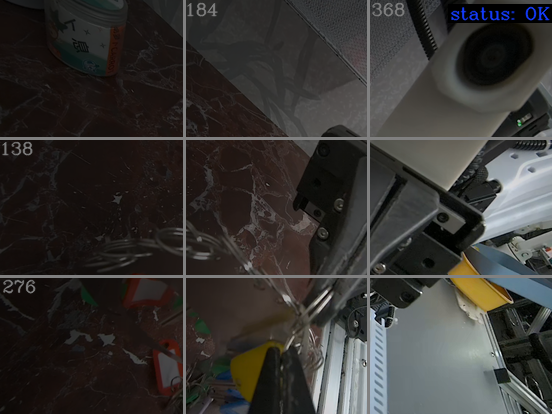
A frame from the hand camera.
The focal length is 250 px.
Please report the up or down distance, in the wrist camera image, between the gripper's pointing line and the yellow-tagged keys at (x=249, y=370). Down by 0.9 cm.
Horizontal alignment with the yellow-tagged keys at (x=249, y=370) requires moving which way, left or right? Left.
